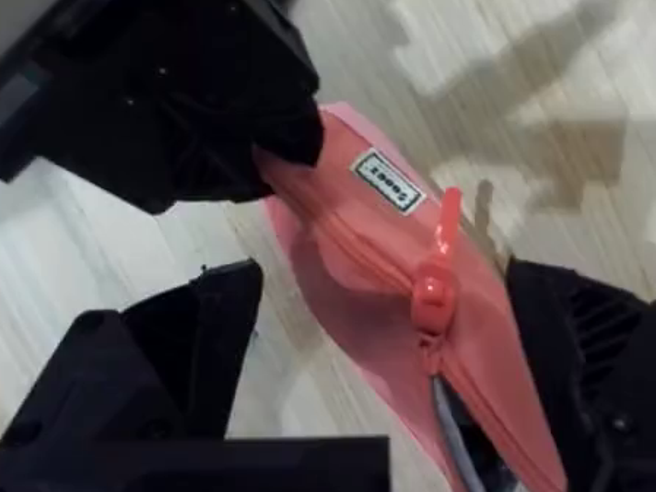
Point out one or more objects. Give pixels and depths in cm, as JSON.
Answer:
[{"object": "bag", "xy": [361, 247], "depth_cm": 22.0}]

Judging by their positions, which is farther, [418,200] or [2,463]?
[418,200]

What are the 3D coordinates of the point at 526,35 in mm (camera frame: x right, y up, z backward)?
(101, 108, -263)

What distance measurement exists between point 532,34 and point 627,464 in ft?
0.752

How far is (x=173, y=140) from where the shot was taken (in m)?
0.198

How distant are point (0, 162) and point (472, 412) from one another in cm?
18.7

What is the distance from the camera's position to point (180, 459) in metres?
0.100

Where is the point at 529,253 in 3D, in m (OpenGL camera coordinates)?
(0.109, -0.004, -0.281)

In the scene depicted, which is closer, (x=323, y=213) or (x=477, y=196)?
(x=323, y=213)

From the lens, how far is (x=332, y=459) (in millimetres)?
96

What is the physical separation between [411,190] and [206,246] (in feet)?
0.496

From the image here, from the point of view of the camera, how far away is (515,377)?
218 millimetres

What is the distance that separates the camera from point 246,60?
0.177m

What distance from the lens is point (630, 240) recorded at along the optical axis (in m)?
0.263

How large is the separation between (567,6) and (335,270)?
176 mm

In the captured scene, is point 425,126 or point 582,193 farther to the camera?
point 425,126

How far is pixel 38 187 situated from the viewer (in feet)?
1.256

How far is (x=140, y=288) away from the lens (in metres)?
0.370
